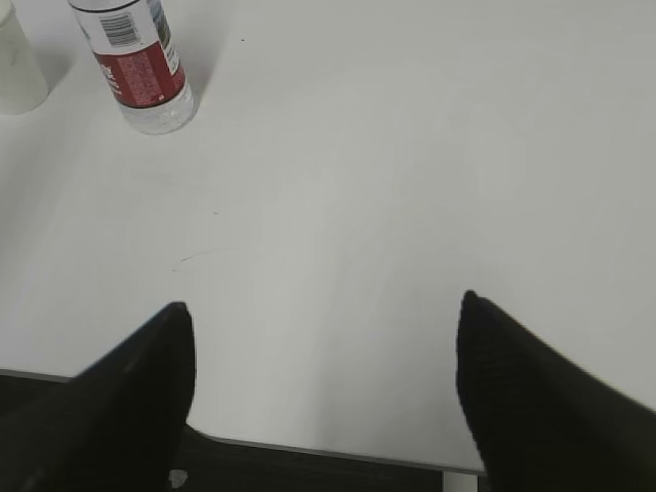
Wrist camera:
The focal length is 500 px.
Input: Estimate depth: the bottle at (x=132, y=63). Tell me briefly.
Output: The range from the camera to the bottle at (x=132, y=63) is 381 mm.
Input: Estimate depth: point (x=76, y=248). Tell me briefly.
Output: The range from the camera to point (x=76, y=248) is 381 mm.
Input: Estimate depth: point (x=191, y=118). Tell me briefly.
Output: The range from the camera to point (x=191, y=118) is 460 mm.
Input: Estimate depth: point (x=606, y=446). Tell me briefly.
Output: The range from the camera to point (x=606, y=446) is 64 mm.
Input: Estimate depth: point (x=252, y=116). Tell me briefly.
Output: The range from the camera to point (x=252, y=116) is 459 mm.
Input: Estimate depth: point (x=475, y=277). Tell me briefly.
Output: The range from the camera to point (x=475, y=277) is 359 mm.
